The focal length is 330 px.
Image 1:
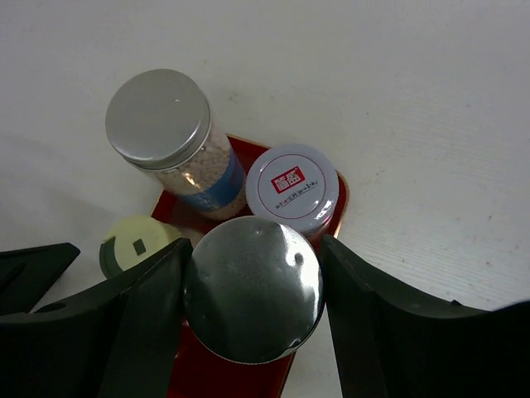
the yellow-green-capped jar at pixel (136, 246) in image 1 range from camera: 20.2cm
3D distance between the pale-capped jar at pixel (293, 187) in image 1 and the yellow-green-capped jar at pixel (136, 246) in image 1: 10.5cm
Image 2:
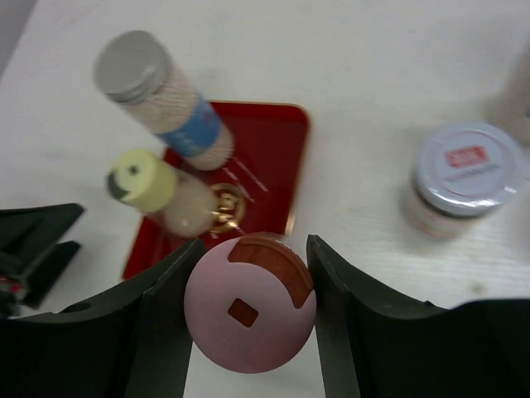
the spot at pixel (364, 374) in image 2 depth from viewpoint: 6.4cm
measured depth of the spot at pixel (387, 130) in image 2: 32.4cm
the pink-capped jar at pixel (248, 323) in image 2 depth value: 10.3cm
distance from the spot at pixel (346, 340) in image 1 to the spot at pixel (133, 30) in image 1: 43.0cm
